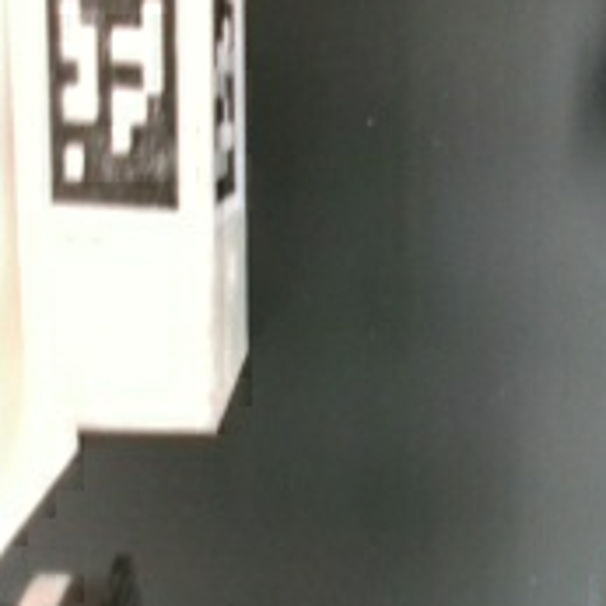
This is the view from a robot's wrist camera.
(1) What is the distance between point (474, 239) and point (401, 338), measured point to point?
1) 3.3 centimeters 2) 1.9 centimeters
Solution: 2
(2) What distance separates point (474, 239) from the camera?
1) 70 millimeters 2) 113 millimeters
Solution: 2
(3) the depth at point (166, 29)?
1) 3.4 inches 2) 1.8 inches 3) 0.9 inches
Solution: 1
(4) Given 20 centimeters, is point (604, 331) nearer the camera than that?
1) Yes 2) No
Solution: 1
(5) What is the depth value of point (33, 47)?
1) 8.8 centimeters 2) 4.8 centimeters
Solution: 1
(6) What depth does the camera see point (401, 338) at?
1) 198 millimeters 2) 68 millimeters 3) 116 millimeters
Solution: 3
